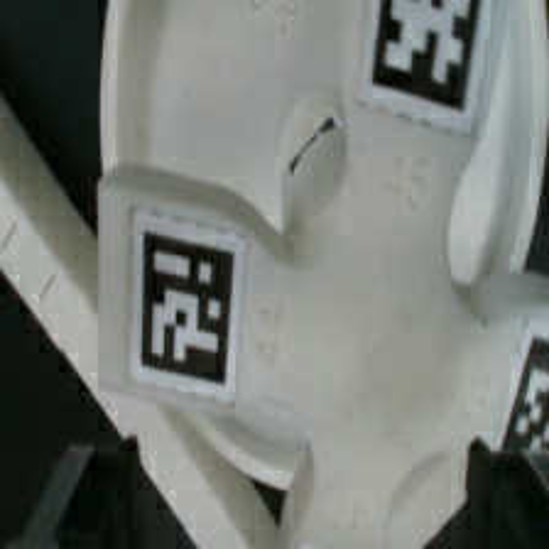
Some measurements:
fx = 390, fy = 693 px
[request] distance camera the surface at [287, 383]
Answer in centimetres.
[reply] 9
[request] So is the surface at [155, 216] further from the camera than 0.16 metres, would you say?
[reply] Nope
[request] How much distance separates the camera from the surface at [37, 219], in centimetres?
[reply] 18
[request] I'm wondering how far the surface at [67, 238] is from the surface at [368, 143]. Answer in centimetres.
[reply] 16
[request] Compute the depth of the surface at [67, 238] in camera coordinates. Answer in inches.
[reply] 7
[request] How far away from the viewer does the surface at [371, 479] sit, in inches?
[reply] 4
